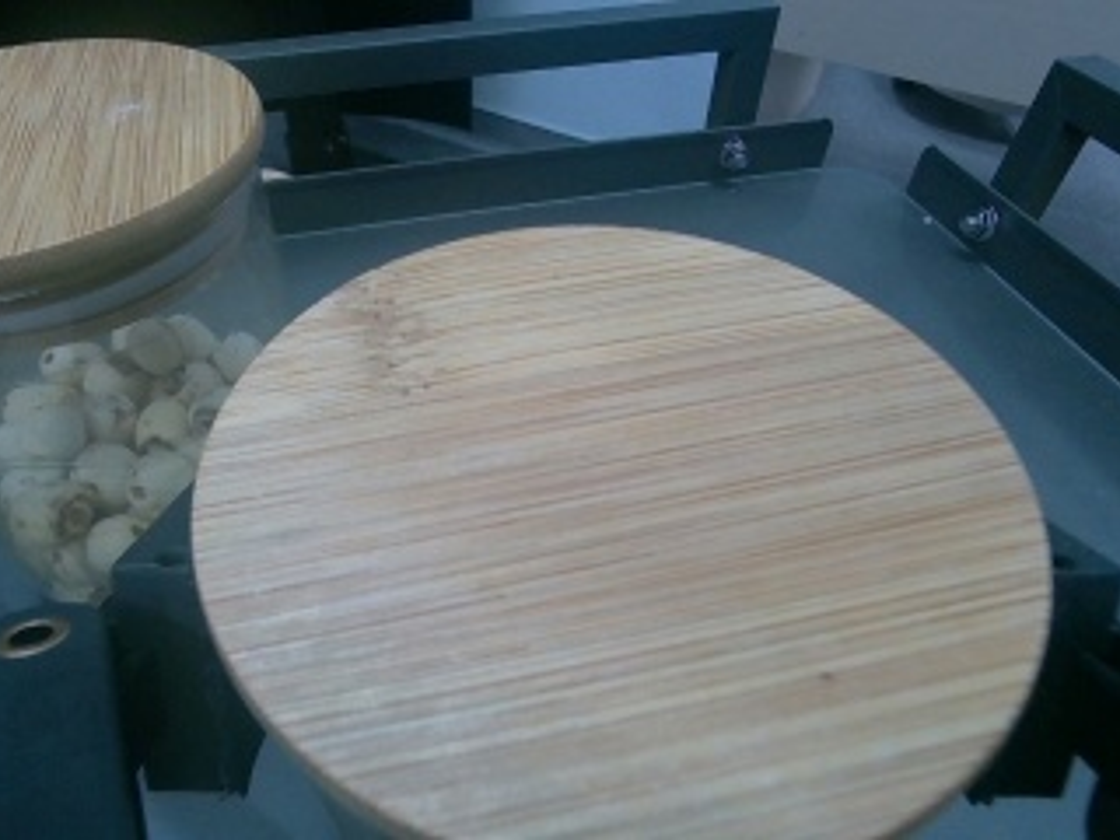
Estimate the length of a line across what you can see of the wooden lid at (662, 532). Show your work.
Physical size ≈ 5.6 cm
Edges: (194, 532), (1044, 532)
Apparent size = 1044 - 194 = 850 px
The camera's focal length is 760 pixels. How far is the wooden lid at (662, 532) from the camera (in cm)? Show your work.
Distance = focal length * physical size / apparent size = 760 * 5.6 / 850 = 5.0 cm
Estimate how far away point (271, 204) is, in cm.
22.8
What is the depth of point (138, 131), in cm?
10.1
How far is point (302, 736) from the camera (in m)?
0.04
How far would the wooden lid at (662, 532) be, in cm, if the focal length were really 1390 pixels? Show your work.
Distance = focal length * physical size / apparent size = 1390 * 5.6 / 850 = 9.2 cm
